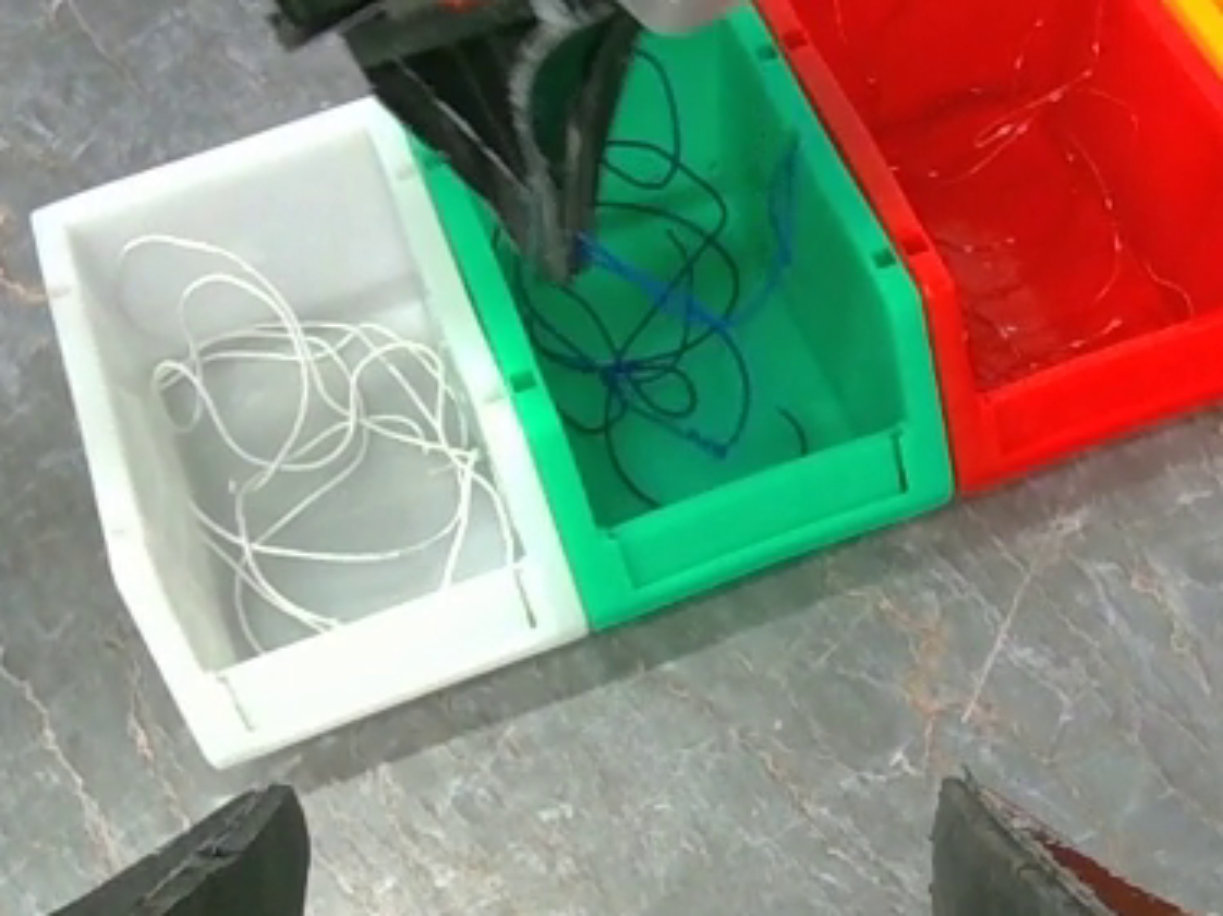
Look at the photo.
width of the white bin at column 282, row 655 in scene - 0.119 m
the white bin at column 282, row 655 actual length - 0.185 m
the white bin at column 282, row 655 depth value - 0.415 m
